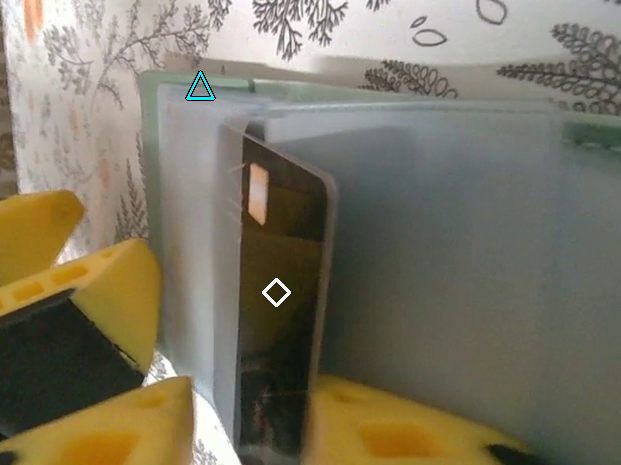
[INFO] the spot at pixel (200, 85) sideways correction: Left: 1.3 centimeters.
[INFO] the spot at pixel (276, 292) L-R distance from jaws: Right: 0.5 centimeters.
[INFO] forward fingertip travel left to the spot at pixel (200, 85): 6.8 centimeters.
